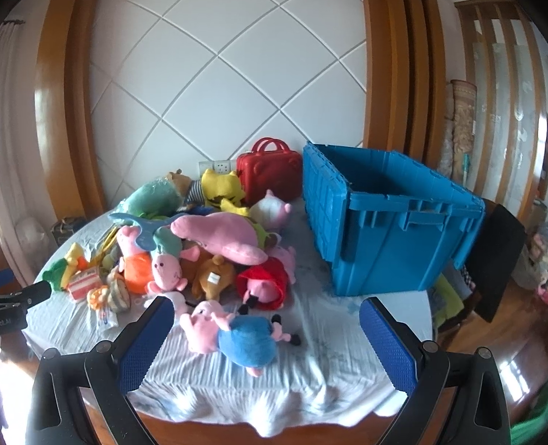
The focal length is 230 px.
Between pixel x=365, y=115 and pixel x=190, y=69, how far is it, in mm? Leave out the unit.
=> 885
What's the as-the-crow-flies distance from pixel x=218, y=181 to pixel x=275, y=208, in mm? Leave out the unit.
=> 210
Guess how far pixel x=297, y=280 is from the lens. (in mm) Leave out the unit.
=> 594
